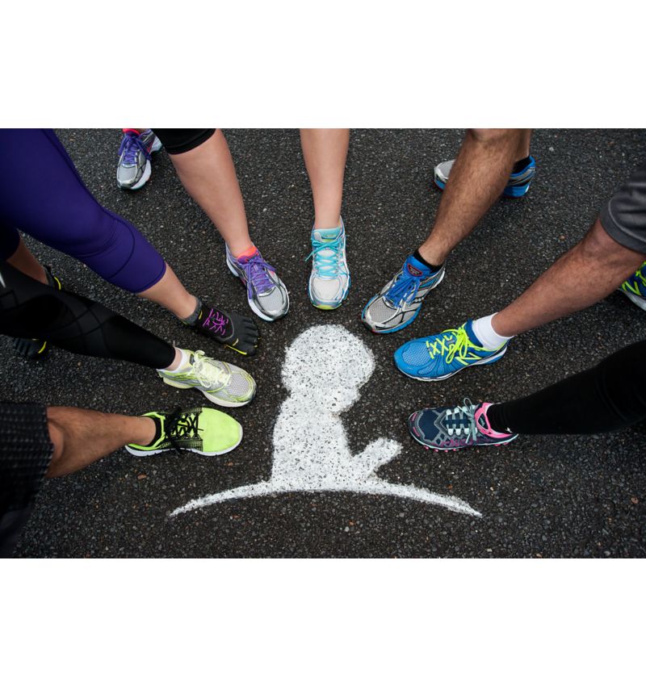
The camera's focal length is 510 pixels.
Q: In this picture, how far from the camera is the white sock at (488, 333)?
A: 122.0 cm
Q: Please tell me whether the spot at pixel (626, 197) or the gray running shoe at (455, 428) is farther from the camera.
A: the gray running shoe at (455, 428)
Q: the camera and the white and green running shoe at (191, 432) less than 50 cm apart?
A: no
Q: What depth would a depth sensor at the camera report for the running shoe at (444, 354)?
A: 127.2 cm
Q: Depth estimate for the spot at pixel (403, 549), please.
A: 115.0 cm
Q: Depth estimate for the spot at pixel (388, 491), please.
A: 119.8 cm
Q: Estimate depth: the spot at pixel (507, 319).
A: 117.3 cm
